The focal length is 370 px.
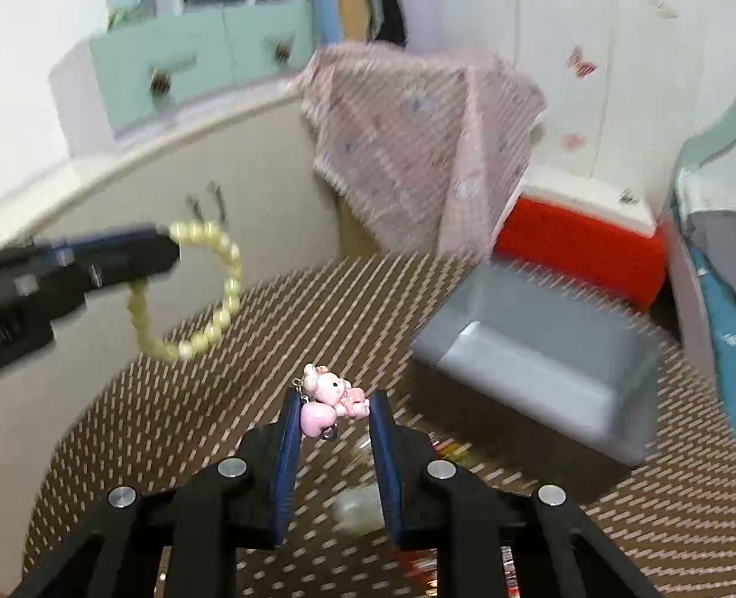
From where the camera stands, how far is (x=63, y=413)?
0.543 m

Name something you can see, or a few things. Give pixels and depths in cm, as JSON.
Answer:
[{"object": "pink charm", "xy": [331, 394], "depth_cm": 11.9}, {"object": "grey open box", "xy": [531, 361], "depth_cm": 25.1}]

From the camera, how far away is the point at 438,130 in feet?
2.782

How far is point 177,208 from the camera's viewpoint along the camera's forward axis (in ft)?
2.269

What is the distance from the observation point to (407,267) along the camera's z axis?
351 mm

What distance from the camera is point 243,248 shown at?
35.86 inches

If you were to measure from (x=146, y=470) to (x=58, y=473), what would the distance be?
0.087m

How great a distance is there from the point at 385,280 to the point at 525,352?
14.2 centimetres

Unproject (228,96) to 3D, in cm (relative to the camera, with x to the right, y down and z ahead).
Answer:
(-35.1, -53.4, 80.5)

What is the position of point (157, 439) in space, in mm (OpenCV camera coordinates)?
(-147, 100, 215)

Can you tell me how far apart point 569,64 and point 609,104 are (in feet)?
0.718

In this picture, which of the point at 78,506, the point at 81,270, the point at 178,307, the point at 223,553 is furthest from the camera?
the point at 178,307

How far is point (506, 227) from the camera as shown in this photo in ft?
4.310

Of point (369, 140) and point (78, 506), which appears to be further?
point (369, 140)

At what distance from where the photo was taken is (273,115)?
83.9cm

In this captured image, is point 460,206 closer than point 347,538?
No

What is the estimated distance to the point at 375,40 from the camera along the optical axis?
3.611ft

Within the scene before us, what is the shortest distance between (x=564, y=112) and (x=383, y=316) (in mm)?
1443
